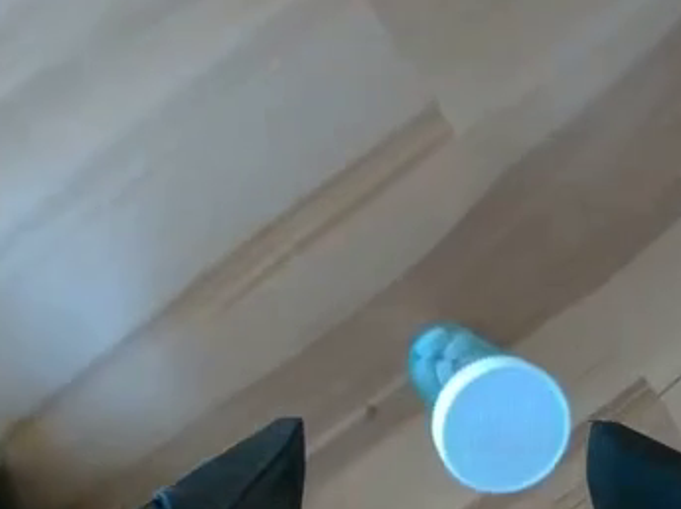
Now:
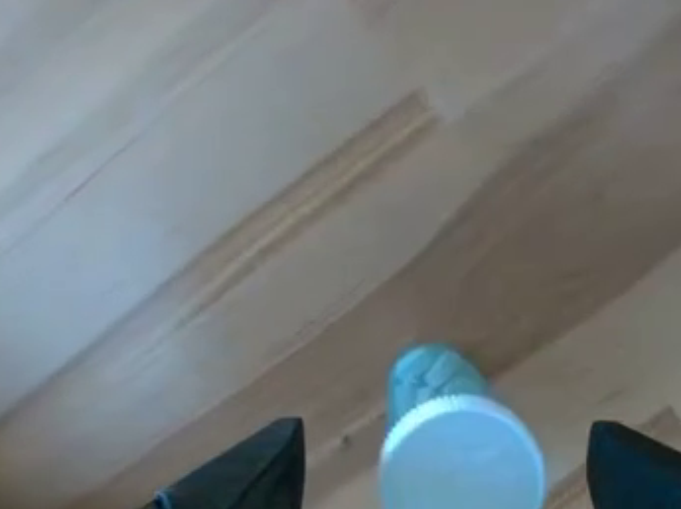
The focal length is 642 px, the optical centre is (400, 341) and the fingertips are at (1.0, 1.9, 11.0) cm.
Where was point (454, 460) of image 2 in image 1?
[497, 408]
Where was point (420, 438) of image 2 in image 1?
[471, 391]
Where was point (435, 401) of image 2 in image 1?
[477, 362]
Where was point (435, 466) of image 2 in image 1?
[481, 413]
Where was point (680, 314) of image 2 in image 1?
[652, 298]
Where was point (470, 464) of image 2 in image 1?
[509, 411]
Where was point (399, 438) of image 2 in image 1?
[453, 393]
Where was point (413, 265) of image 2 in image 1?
[430, 256]
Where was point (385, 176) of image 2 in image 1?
[404, 181]
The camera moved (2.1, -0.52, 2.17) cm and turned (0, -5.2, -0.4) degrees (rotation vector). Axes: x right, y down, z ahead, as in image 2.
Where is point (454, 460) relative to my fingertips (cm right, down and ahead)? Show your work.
Match in image 1: (497, 408)
Lens distortion: small
With the camera's turn undone = (497, 408) rotated by (0, 5.2, 0.4) degrees = (557, 410)
Disparity in x = 557 - 454 = 103 px
Pixels from centre = 557 - 400 = 157 px
Depth = (focal length * move right - pixels from centre * move ahead) / disparity = (642 * 2.1 - 157 * 2.17) / 103 = (1348.2 - 340.69) / 103 = 1007.51 / 103 = 9.8 cm
Right of the camera = (x - centre x) * depth / focal length = (454 - 400) * 9.8 / 642 = 0.8 cm
Down from the camera = (y - centre y) * depth / focal length = (460 - 341) * 9.8 / 642 = 1.8 cm
Offset = (right, down, depth) - fingertips = (0.8, 1.8, 9.8) - (1.0, 1.9, 11.0) = (-0.2, -0.1, -1.2) cm
If I closed now, would that point be between the fingertips? yes
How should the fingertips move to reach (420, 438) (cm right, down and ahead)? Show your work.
Match in image 1: (471, 391)
Lens distortion: small
With the camera's turn undone = (471, 391) rotated by (0, 5.2, 0.4) degrees = (530, 392)
Disparity in x = 530 - 420 = 110 px
Pixels from centre = 530 - 400 = 130 px
Depth = (focal length * move right - pixels from centre * move ahead) / disparity = (642 * 2.1 - 130 * 2.17) / 110 = (1348.2 - 282.1) / 110 = 1066.1 / 110 = 9.7 cm
Right of the camera = (x - centre x) * depth / focal length = (420 - 400) * 9.7 / 642 = 0.3 cm
Down from the camera = (y - centre y) * depth / focal length = (438 - 341) * 9.7 / 642 = 1.5 cm
Offset = (right, down, depth) - fingertips = (0.3, 1.5, 9.7) - (1.0, 1.9, 11.0) = (-0.7, -0.4, -1.3) cm
If I closed now, would that point be between the fingertips? yes
